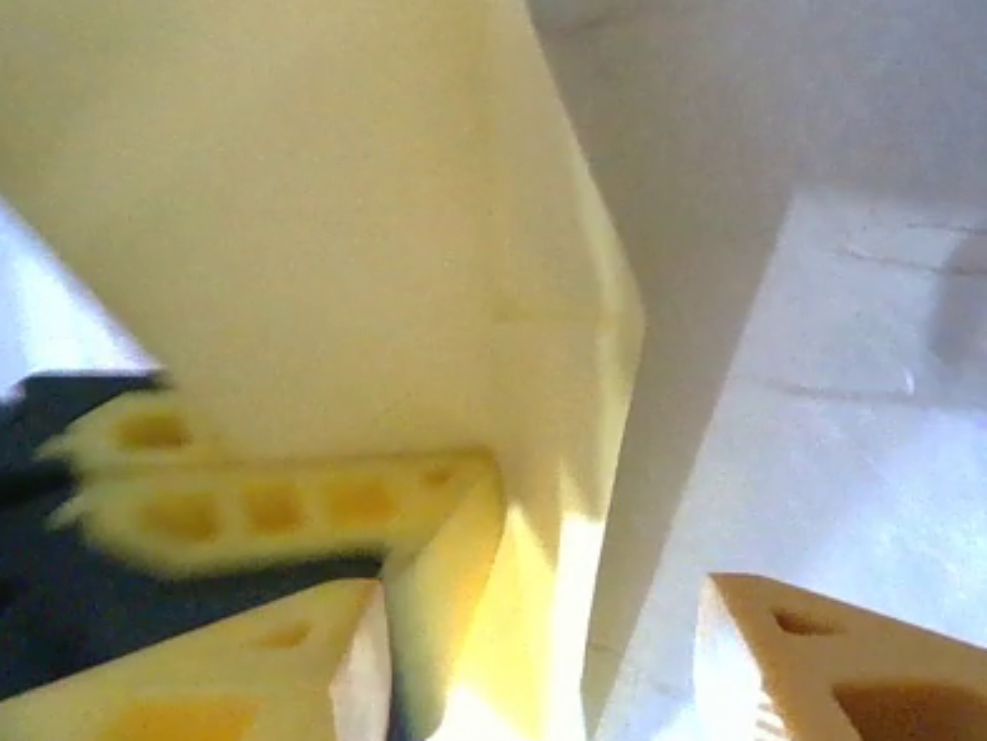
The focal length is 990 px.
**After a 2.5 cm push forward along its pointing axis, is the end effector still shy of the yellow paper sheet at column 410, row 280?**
yes

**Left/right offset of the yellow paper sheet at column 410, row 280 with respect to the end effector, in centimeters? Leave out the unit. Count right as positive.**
-1.8

